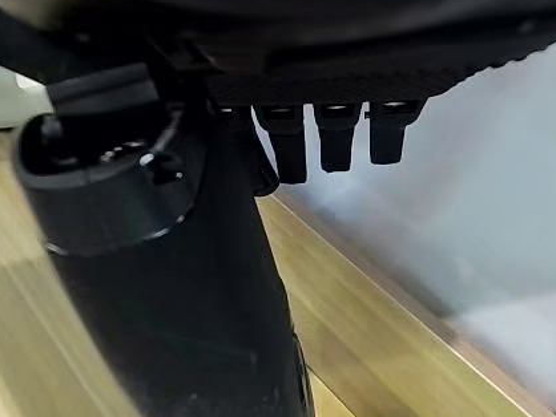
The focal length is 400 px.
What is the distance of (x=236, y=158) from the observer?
67mm

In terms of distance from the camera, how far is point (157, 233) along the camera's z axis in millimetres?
57

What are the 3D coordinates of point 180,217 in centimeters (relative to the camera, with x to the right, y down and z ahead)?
(-1.4, 0.1, 5.8)

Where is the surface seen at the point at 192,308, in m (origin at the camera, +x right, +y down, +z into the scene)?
(-0.014, 0.016, 0.065)

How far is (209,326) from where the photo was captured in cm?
6.8

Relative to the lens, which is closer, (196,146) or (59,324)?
(196,146)

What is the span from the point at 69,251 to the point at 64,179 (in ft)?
0.036

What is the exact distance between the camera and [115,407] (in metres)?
0.216

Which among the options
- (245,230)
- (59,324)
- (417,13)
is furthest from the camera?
(59,324)

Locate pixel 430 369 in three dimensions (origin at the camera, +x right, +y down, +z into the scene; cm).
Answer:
(7.7, 8.2, 20.3)

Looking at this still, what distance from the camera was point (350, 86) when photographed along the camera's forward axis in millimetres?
68

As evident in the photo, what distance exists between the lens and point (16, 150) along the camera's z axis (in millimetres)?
56

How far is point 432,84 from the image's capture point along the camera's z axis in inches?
2.71

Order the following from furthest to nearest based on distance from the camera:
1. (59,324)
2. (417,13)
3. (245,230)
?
1. (59,324)
2. (245,230)
3. (417,13)

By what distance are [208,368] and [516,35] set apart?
0.234ft

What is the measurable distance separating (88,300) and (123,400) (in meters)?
0.188

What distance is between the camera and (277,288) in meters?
0.078

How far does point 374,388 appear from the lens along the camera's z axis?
0.225 meters

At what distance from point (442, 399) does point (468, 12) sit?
0.668 feet

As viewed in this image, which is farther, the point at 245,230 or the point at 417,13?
the point at 245,230

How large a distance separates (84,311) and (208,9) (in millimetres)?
50

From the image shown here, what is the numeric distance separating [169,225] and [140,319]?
0.060 feet
